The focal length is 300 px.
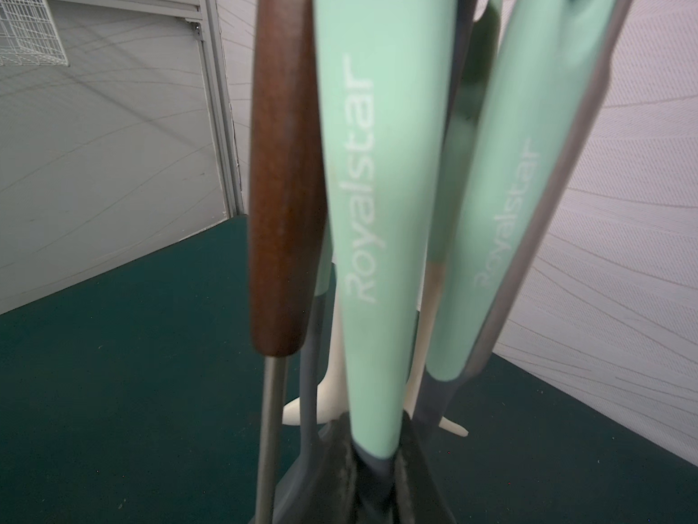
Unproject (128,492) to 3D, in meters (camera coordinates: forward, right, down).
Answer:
(0.329, -0.223, 0.219)

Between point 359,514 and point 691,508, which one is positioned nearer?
point 359,514

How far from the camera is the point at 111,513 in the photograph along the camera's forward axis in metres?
0.315

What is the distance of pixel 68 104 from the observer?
19.01 inches

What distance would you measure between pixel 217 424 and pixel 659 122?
58.7 centimetres

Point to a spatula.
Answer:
[377,228]

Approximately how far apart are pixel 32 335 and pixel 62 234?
153mm

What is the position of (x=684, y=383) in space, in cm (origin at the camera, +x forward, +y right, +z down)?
(35.7, 42.9, 14.5)

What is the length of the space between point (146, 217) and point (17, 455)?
15.46 inches

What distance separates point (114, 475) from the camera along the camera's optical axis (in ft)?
1.112

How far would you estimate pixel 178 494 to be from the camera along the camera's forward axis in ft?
1.077

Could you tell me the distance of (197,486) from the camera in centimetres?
33.5

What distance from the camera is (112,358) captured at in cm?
44.8

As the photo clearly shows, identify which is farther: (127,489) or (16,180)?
(16,180)

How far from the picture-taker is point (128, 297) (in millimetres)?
544

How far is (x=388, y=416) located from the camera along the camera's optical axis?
6.7 cm

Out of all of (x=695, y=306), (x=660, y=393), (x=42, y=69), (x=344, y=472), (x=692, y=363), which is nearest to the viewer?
(x=344, y=472)

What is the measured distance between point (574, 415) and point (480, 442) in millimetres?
161
